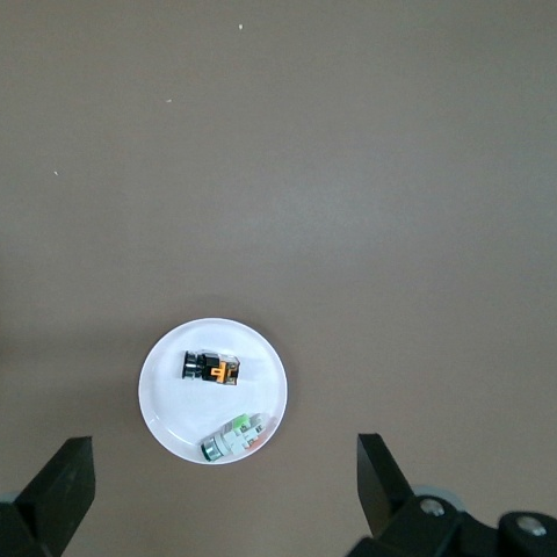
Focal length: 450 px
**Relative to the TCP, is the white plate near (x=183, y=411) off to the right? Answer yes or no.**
No.

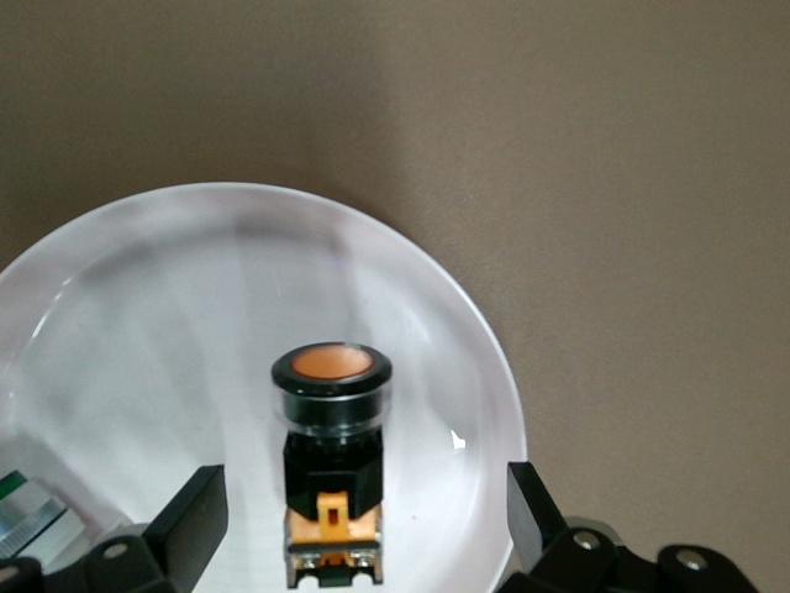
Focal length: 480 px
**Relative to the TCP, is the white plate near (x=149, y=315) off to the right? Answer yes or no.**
No.

